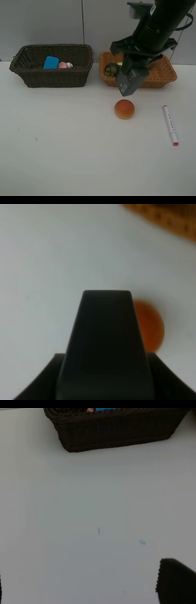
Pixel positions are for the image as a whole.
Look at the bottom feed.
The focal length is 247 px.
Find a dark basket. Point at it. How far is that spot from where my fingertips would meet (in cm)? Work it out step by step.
Where the fingertips would meet: at (78, 567), depth: about 12.4 cm
Dark basket: at (119, 432), depth: about 46.2 cm
Forward = object depth - fingertip depth = 46.2 - 12.4 = 33.8 cm
Right of the fingertips: about 8.4 cm
Down from the fingertips: about -16.8 cm
Total distance = sqrt(forward^2 + right^2 + down^2) = sqrt(33.8^2 + 8.4^2 + (-16.8)^2) = 38.7 cm
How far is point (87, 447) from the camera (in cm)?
49.0
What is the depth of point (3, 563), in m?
0.359
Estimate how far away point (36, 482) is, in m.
0.457
